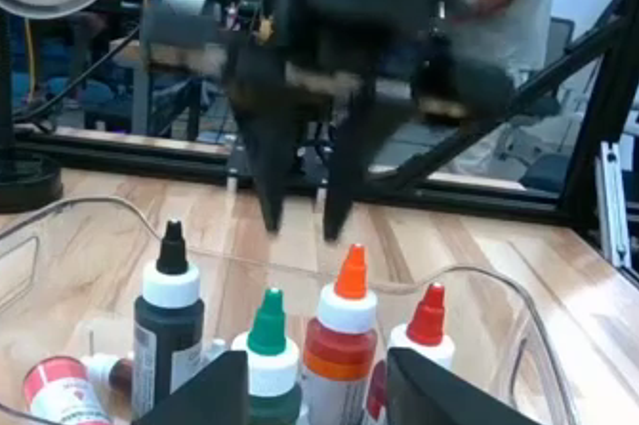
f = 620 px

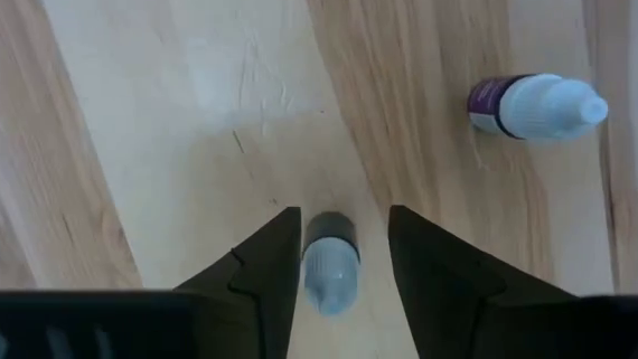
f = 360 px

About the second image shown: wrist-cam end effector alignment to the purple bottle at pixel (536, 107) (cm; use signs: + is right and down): (5, -4)
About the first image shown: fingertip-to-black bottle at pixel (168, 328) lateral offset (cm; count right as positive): -6
